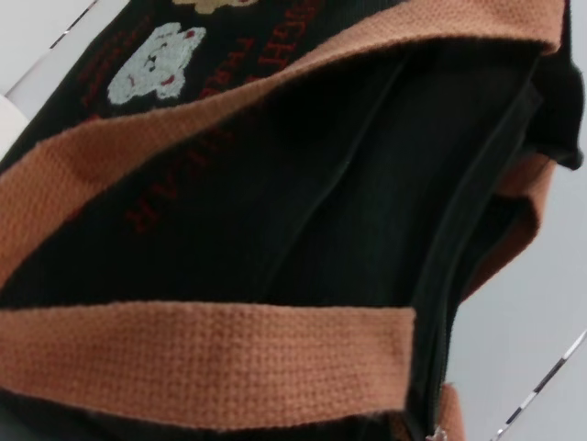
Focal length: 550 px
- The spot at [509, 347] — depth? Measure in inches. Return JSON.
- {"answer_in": 19.2}
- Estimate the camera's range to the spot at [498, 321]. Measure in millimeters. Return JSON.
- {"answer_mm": 499}
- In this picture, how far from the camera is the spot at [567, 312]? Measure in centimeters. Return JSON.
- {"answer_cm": 48.7}
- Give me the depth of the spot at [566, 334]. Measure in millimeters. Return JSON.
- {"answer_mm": 480}
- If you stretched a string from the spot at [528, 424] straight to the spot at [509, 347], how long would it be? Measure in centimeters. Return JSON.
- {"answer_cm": 6.4}
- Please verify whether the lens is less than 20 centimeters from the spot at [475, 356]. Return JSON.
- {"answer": false}
